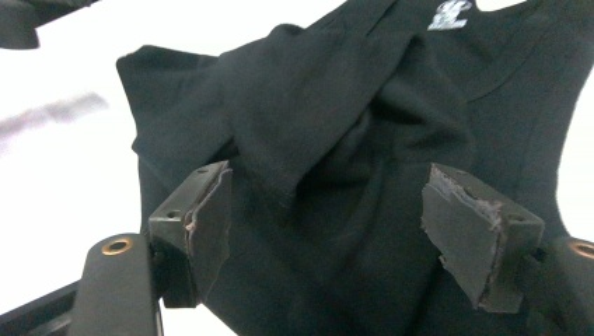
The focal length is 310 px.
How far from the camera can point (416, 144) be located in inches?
6.28

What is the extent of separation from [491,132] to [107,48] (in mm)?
359

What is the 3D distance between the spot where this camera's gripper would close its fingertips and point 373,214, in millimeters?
35

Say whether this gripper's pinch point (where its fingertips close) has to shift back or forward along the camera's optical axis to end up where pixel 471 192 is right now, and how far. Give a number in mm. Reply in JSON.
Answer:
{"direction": "back", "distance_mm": 34}

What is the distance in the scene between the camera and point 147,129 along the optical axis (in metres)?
0.16

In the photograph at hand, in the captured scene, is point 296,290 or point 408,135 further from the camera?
point 408,135

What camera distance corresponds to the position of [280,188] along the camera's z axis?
0.13 m

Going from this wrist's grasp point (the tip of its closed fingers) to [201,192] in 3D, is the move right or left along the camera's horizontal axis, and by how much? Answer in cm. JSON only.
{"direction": "left", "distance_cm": 3.4}

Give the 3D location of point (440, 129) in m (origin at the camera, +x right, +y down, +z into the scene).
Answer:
(0.074, -0.020, 0.156)

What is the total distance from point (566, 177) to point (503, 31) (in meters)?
0.12

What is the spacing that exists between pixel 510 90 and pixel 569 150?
48mm

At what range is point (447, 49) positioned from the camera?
22.0 cm

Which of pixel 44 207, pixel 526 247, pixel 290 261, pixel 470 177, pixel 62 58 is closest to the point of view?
pixel 526 247

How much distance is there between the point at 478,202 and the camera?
0.245ft

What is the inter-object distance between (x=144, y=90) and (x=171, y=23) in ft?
0.47

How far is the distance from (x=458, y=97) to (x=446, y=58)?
4.9cm

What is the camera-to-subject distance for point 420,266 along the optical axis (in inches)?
4.40

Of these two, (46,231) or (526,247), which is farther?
(46,231)

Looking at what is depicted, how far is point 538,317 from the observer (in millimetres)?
62

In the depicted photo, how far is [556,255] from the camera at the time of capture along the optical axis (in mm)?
60

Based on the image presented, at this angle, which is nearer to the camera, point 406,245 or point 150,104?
point 406,245

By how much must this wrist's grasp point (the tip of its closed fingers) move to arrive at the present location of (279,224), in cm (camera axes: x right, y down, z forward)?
(-1.7, 2.1, 3.5)

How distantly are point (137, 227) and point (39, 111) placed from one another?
0.18m

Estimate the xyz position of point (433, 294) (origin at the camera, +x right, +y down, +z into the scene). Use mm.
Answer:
(51, 47, 112)

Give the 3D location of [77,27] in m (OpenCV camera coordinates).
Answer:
(-0.265, -0.171, 0.367)

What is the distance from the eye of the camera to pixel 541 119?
16.9 cm

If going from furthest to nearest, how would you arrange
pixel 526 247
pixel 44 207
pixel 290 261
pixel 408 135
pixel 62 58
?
1. pixel 62 58
2. pixel 44 207
3. pixel 408 135
4. pixel 290 261
5. pixel 526 247
